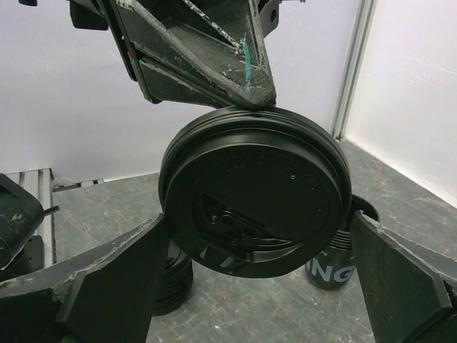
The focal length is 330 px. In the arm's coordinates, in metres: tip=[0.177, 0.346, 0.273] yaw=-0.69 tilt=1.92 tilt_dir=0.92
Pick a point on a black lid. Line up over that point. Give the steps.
Black lid: pixel (254, 180)
Going straight down, the gripper lands at: (259, 221)
Gap right in the image ≈ -0.004 m
Gap up in the image ≈ -0.008 m (measured parallel to the ground, though from here the point appears above the landing spot)
Image right, in the arm's axes = (cos(yaw), sin(yaw)) = (cos(-0.69), sin(-0.69)) = (0.771, -0.637)
Image up, in the arm's axes = (-sin(yaw), cos(yaw)) = (0.637, 0.771)
Move = gap right × image right + gap up × image up = -0.004 × (0.771, -0.637) + (-0.008) × (0.637, 0.771) = (-0.008, -0.004) m
Goal = tip + move = (0.177, 0.346) + (-0.008, -0.004) = (0.169, 0.342) m
Length of the move = √((-0.008)² + (-0.004)²) = 0.009 m
Lined up before moving (within 0.02 m)? 0.009 < 0.02, so yes
